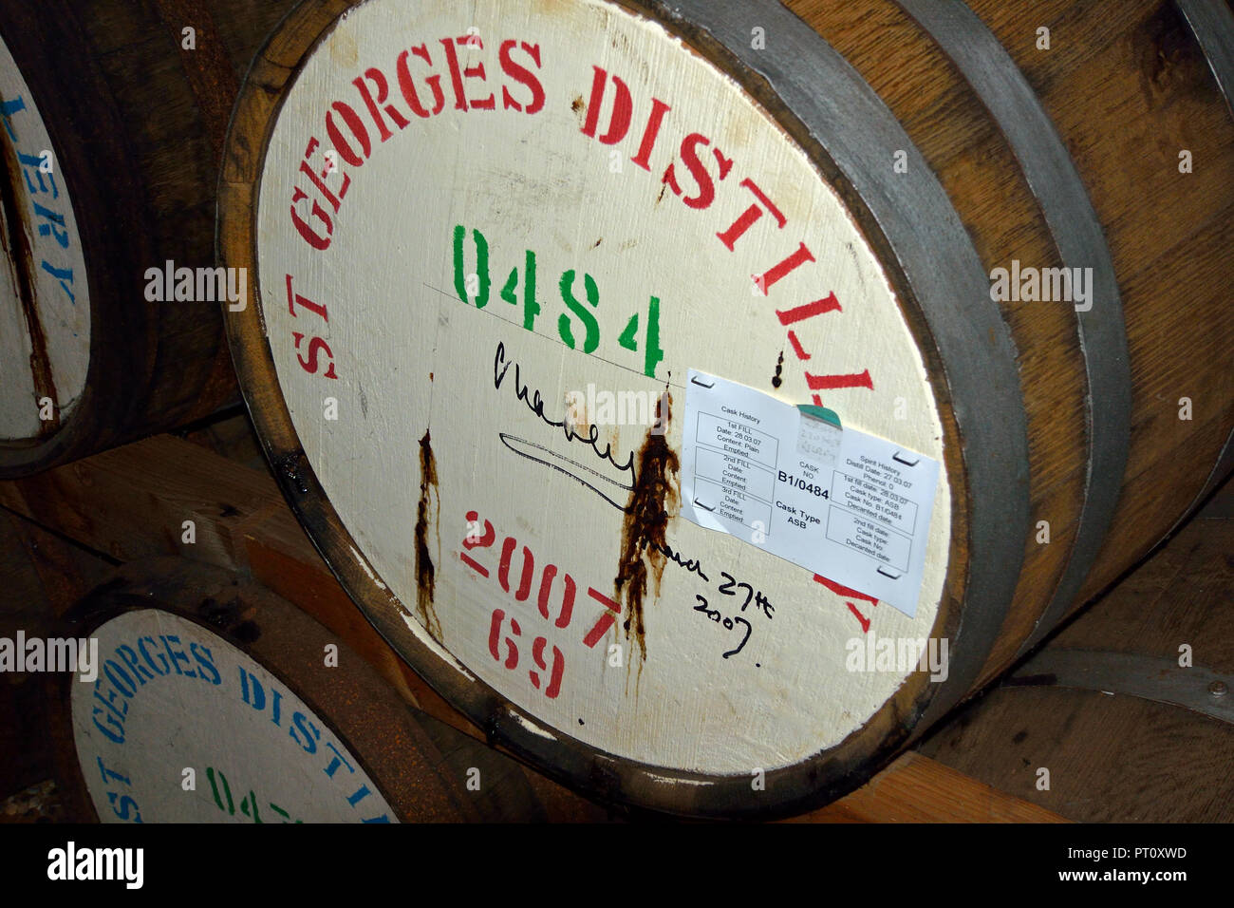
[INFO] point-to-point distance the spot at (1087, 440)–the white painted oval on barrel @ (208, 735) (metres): 1.0
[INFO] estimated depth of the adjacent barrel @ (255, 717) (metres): 1.7
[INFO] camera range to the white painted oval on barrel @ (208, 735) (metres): 1.8
